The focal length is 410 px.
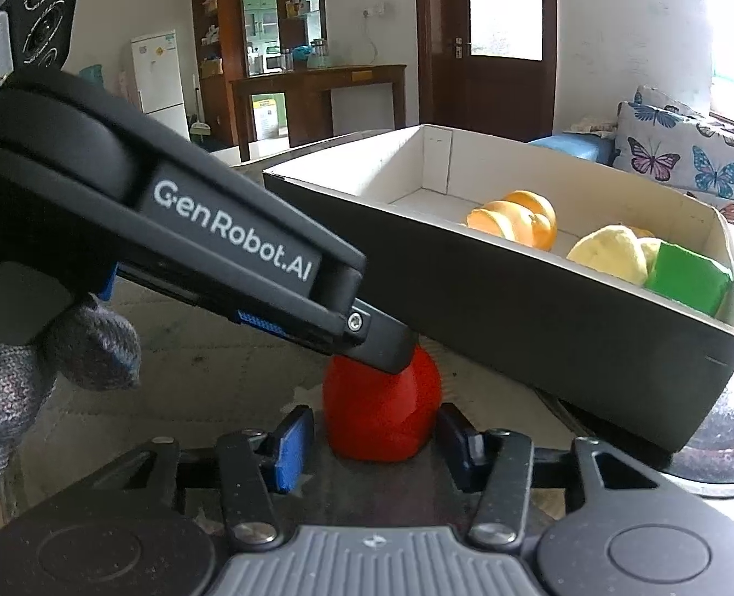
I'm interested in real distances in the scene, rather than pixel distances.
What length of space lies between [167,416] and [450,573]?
0.560 ft

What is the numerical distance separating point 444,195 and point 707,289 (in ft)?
0.880

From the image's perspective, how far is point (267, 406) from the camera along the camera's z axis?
0.593 feet

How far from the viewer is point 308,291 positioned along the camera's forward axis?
0.083 meters

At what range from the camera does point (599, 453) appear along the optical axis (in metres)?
0.076

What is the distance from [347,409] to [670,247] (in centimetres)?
17.4

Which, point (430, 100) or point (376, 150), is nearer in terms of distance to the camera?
point (376, 150)

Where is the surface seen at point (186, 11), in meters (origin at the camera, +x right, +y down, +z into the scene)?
(-1.988, -3.184, 3.336)

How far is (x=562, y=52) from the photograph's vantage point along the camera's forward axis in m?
1.543

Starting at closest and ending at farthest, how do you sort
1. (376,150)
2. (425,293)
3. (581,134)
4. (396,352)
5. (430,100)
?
(396,352), (425,293), (376,150), (581,134), (430,100)

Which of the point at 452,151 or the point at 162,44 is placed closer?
the point at 452,151

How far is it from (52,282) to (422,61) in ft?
8.267

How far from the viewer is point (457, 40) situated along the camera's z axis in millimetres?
2128

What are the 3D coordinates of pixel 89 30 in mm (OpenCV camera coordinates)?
(-2772, -2716, 2668)

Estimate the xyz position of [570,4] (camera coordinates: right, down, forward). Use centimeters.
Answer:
(95.2, -141.1, 137.3)

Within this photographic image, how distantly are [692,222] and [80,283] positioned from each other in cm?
35.4

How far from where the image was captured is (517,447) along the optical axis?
3.30 inches

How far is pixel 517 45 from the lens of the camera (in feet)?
6.387

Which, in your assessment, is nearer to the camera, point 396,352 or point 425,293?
point 396,352

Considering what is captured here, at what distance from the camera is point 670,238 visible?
9.84 inches

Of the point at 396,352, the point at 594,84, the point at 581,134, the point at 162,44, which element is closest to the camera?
the point at 396,352

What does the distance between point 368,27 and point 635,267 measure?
2.708 metres

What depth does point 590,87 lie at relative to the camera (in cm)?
152.2
